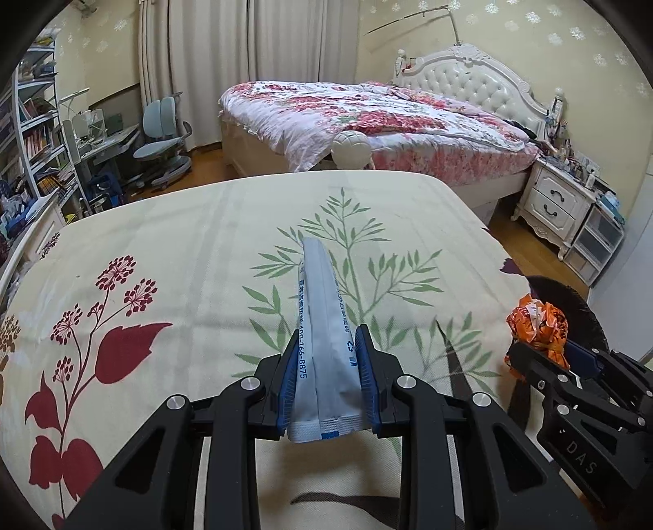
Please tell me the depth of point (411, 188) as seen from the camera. 326 millimeters
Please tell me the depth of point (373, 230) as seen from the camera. 248 millimeters
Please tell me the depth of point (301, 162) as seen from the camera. 574 millimeters
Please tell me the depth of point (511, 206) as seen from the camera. 1539 millimeters
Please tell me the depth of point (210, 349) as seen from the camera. 152 millimeters
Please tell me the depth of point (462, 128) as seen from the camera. 811 millimeters
